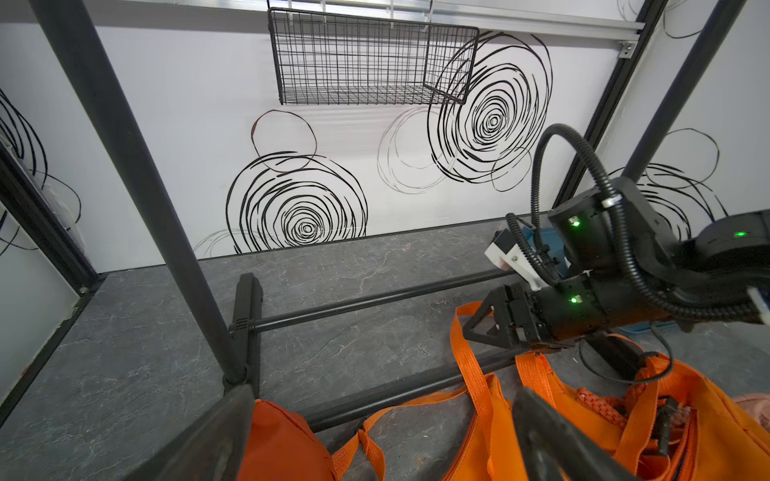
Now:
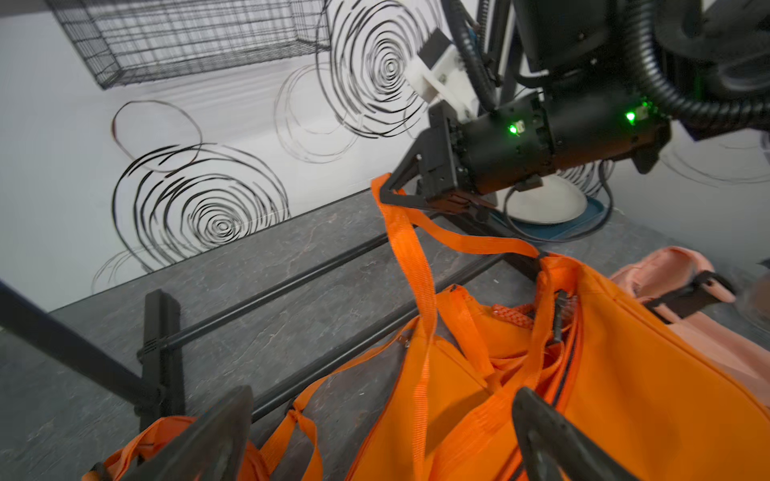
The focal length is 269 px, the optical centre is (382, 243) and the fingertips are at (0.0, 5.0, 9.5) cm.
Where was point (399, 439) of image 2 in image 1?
out of view
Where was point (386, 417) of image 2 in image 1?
[456, 471]
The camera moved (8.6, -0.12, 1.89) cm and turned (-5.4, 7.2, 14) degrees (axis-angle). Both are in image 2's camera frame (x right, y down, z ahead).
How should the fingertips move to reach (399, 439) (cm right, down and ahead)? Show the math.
Same point in image 1: out of view, so can't triangulate
Depth by eye ~ 27.0 cm
Right of the camera ~ 1.7 cm
Down from the camera ~ 18.4 cm
Offset = (right, down, depth) - fingertips = (1.7, 18.4, 27.0) - (0.0, 5.0, 9.5) = (1.7, 13.4, 17.5) cm
Would the fingertips close on that exact spot? no
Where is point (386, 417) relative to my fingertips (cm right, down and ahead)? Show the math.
Same point in image 1: (456, 471)
Lens distortion: small
With the camera's turn undone = (456, 471) rotated by (5.4, -7.2, -14) degrees = (462, 406)
Shift in x = 462 - 386 = 76 px
Pixels from centre = 462 - 382 = 80 px
Depth = (focal length * move right - pixels from centre * move ahead) / shift = (269 * 8.6 - 80 * 1.89) / 76 = (2313.4 - 151.2) / 76 = 2162.2 / 76 = 28.4 cm
Right of the camera ~ 0.4 cm
Down from the camera ~ 17.2 cm
Offset = (right, down, depth) - fingertips = (0.4, 17.2, 28.4) - (0.0, 5.0, 9.5) = (0.4, 12.2, 18.9) cm
Would the fingertips close on that exact spot? no
